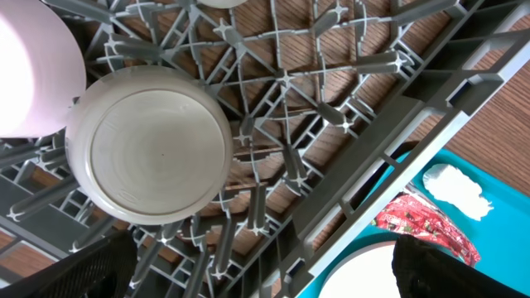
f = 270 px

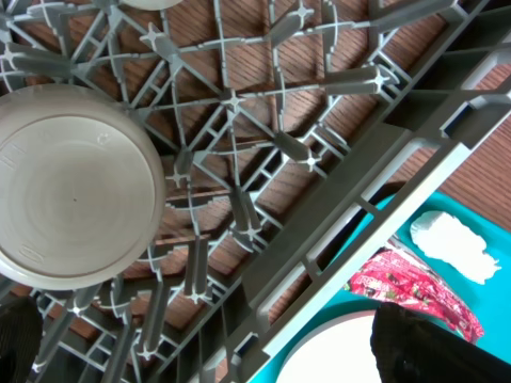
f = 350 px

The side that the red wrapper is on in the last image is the right.
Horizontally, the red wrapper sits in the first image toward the right.
